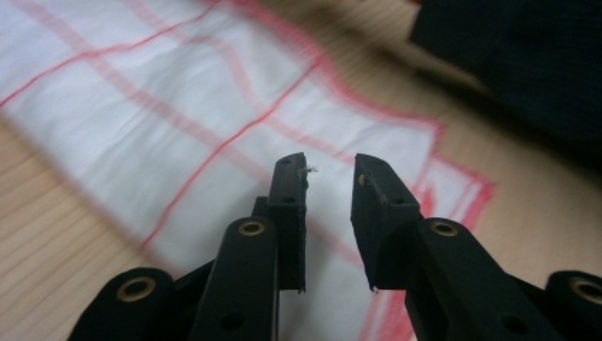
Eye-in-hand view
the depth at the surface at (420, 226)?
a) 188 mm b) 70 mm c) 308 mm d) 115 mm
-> b) 70 mm
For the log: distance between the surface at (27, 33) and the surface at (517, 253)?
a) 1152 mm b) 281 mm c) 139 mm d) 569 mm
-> b) 281 mm
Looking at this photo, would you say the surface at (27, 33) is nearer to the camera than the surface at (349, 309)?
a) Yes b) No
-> b) No
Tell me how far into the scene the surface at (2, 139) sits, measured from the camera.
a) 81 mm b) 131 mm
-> b) 131 mm
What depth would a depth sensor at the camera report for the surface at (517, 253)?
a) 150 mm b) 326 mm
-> a) 150 mm
